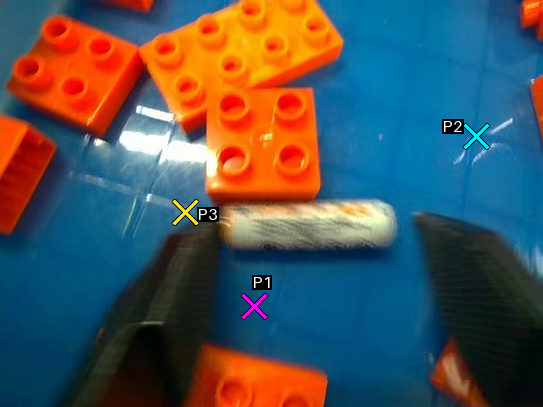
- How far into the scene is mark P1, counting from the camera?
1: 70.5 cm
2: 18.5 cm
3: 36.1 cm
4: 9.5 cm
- 4
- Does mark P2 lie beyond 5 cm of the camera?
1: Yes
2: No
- 1
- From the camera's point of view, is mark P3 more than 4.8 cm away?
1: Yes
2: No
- 1
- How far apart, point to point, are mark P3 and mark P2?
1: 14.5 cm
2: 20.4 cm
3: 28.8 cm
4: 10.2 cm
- 4
